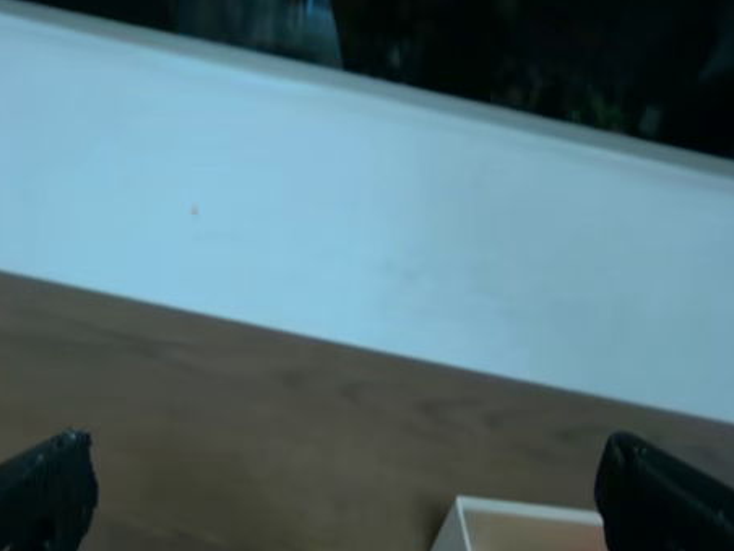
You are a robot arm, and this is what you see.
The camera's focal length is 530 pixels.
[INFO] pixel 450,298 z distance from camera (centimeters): 76.5
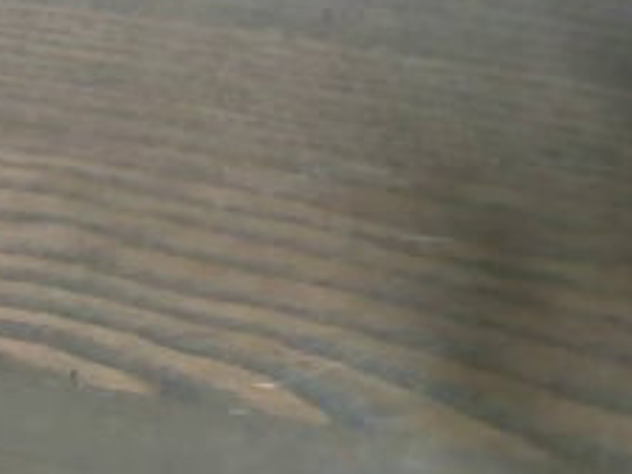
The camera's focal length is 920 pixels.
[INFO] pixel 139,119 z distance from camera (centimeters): 36.4
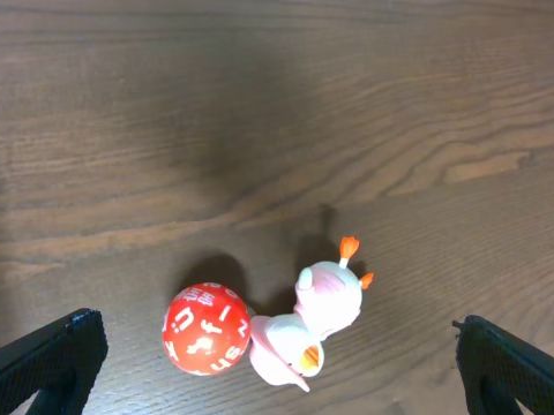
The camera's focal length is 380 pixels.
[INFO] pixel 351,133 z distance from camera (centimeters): 37.7
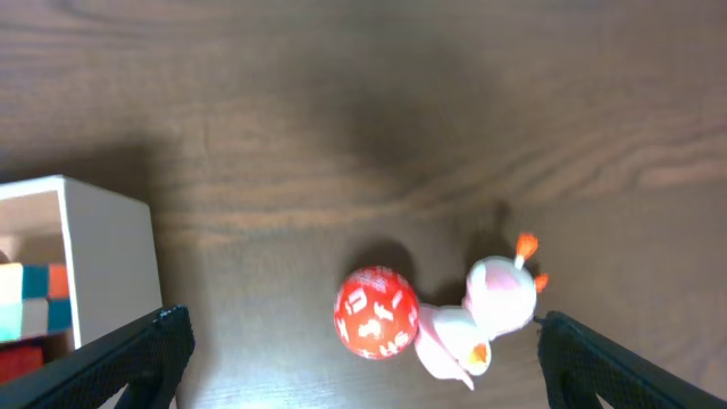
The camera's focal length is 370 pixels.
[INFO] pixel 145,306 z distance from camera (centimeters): 27.3
